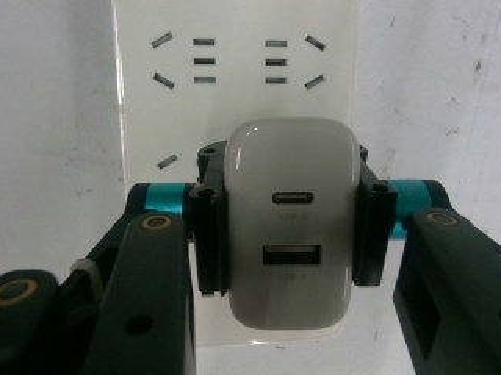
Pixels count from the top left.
Query: If you pan a magnifier upward starting at the photo's bottom edge, which of the white rectangular power strip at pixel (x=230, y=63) or the white charger does it pass over first? Format: JSON
Result: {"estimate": "the white charger"}
Query: Scanning this photo from bottom to top, which do you reach first, the white charger or the white rectangular power strip? Format: JSON
Result: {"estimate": "the white charger"}
